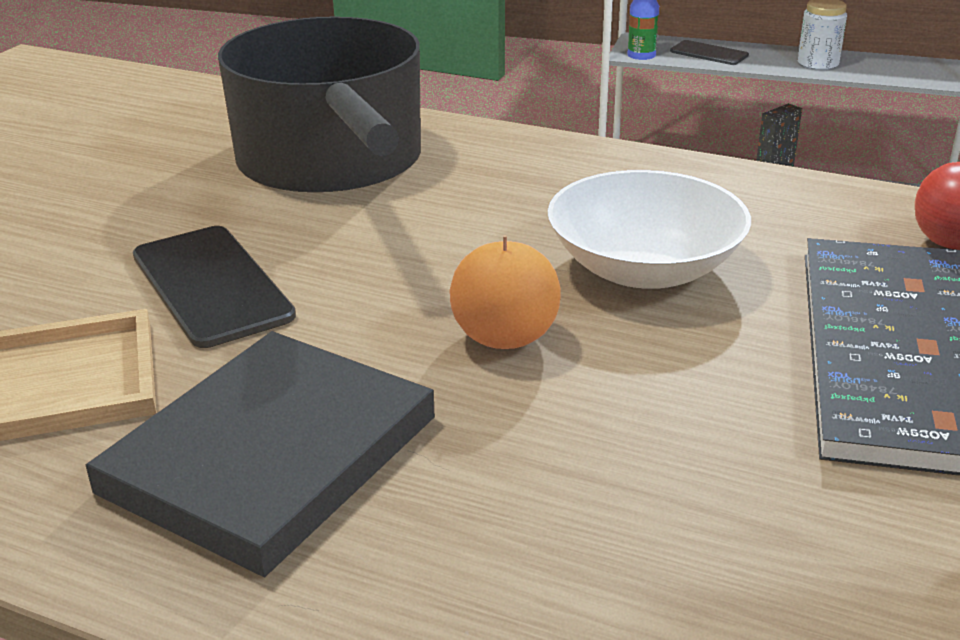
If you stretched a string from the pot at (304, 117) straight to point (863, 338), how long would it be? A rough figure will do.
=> Roughly 460 mm.
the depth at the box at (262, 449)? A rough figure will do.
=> Roughly 630 mm.
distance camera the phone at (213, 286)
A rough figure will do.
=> 807 mm, roughly.
